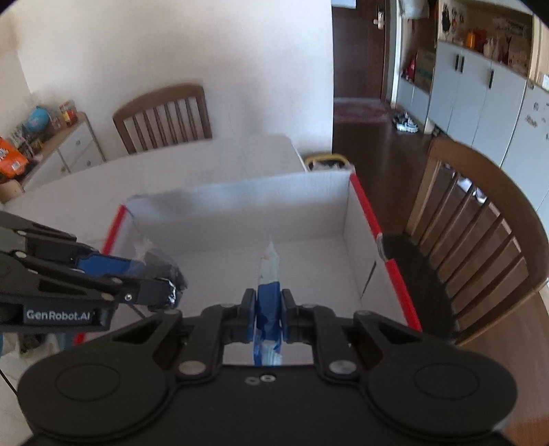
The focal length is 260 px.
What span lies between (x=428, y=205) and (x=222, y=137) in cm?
132.0

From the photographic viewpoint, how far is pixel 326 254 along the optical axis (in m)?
0.326

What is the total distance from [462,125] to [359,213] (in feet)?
6.698

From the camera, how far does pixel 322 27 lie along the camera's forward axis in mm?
835

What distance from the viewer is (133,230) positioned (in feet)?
0.947

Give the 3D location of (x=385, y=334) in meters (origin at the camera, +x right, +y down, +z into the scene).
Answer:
(0.039, 0.034, 0.075)

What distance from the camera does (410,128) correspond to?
2.039 meters

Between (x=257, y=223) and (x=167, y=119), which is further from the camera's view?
(x=167, y=119)

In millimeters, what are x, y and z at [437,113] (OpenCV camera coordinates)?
(1503, -1083, 1720)

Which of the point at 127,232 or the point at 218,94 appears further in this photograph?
the point at 218,94

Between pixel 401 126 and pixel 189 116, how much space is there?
1964mm

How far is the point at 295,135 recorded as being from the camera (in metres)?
1.263

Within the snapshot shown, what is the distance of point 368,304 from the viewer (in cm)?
24.8

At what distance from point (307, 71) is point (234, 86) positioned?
34.7cm

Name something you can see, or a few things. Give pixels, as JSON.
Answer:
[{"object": "blue-and-white sachet", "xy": [268, 274]}]

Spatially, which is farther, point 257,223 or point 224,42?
point 224,42

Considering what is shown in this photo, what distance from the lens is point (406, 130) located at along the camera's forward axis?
207.0 centimetres

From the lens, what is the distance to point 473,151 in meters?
0.429
